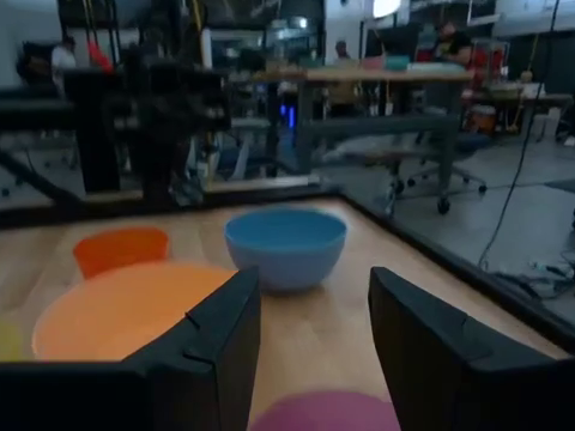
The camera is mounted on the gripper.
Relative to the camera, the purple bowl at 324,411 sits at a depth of 0.30 metres.
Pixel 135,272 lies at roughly 0.37 metres from the camera.
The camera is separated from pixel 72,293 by 0.32 metres.
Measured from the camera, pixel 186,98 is 0.55 metres away.
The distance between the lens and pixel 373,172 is 3.46 metres.
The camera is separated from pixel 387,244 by 0.60 metres.
